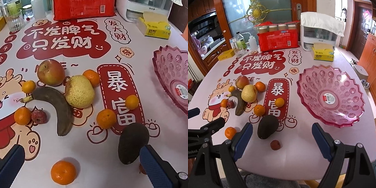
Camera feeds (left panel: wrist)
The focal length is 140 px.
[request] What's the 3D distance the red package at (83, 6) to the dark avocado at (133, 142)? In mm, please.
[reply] 564 mm
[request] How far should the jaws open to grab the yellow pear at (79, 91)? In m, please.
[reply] 0.059 m
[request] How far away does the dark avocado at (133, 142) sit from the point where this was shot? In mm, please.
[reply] 226 mm
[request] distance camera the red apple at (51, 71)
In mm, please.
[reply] 302 mm
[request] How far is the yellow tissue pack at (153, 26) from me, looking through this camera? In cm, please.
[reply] 44.1 cm
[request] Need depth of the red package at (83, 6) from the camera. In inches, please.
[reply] 18.8 in
